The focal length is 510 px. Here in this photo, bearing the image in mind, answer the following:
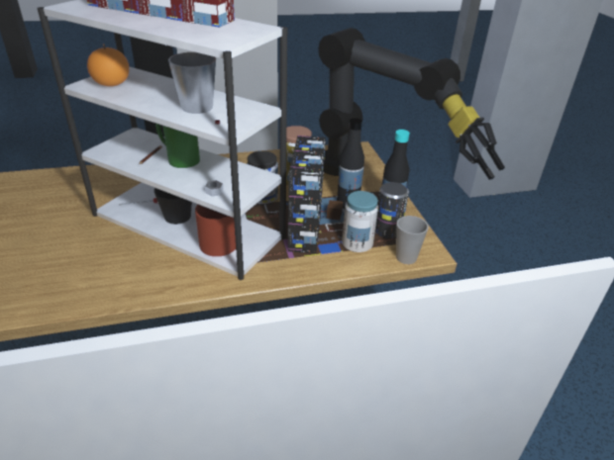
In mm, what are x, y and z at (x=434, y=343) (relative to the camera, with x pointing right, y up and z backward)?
(178, -159, -709)

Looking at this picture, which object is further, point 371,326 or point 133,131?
point 133,131

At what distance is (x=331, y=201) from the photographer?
49.80 inches

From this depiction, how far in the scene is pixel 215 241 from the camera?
1090 mm

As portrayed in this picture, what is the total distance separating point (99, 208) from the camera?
4.092 ft

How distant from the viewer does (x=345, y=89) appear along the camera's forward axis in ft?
4.274

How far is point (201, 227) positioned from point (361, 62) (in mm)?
570

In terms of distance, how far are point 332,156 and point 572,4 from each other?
1408mm

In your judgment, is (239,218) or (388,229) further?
(388,229)

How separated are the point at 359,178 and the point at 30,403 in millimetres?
865

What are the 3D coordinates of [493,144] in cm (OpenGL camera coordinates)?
(42.3, 19.3, -114.6)

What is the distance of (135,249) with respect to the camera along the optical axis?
114.5cm

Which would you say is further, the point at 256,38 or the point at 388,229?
the point at 388,229

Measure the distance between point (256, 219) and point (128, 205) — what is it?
1.048ft

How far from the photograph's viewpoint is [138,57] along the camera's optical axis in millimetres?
2165

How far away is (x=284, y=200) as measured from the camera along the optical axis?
112.8cm

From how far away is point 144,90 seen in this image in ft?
3.459

